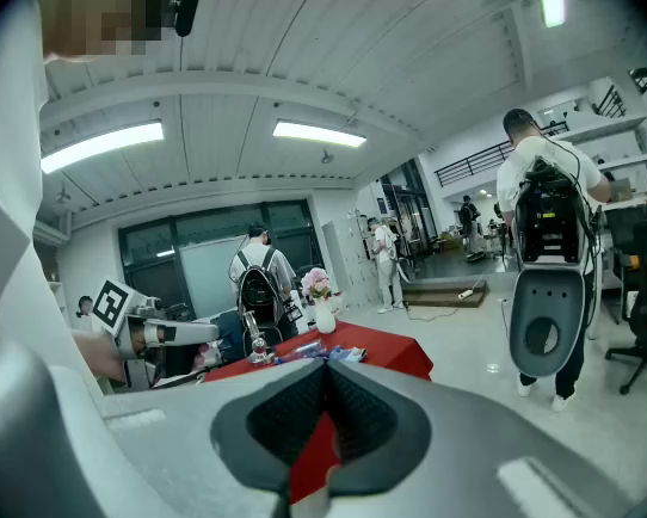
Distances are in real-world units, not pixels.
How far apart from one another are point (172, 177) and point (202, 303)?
82.14 inches

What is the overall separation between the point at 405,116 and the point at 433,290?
2.88 m

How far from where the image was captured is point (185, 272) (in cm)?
268.6

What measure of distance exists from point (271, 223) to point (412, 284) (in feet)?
10.37

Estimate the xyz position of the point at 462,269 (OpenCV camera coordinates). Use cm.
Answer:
(291.4, 17.5, 322.3)

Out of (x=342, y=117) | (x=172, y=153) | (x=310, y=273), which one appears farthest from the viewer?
(x=342, y=117)

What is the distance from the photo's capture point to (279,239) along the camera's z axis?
3.63m

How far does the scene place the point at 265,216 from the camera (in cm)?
357.6

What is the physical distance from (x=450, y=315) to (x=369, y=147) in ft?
10.12

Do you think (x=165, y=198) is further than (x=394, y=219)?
No

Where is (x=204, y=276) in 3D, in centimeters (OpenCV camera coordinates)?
(-209.9, 28.2, 283.4)

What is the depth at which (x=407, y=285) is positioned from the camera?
138.19 inches

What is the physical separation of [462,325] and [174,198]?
4.51 metres

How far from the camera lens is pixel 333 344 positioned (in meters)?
0.79

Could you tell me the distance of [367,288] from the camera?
11.408ft

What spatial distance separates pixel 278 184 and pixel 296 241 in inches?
47.78

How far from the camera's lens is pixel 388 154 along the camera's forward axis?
10.989 feet

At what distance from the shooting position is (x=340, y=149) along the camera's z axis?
290.1cm

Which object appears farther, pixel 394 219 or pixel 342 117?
pixel 394 219

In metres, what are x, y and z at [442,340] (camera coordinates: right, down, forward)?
(1.318, 0.887, 1.657)

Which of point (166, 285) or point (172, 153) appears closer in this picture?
point (172, 153)

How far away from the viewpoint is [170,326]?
0.19 meters

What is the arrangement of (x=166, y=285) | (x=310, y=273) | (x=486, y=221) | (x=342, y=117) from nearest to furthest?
(x=310, y=273) → (x=342, y=117) → (x=166, y=285) → (x=486, y=221)
